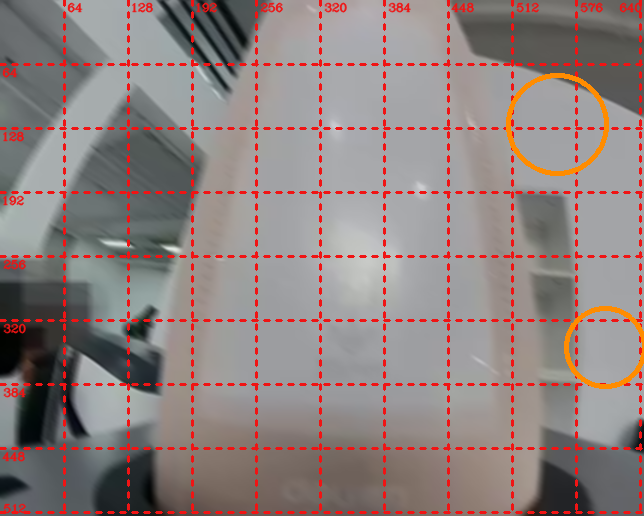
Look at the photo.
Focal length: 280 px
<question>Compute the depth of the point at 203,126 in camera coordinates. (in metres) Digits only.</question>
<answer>2.00</answer>
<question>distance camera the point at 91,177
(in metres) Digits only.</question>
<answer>2.74</answer>
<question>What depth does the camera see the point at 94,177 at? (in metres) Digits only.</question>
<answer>2.73</answer>
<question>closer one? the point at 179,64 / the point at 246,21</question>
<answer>point at 179,64</answer>
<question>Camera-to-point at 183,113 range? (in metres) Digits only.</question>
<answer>1.80</answer>
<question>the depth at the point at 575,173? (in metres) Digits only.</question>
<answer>1.01</answer>
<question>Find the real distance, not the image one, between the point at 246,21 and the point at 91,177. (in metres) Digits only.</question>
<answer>2.36</answer>
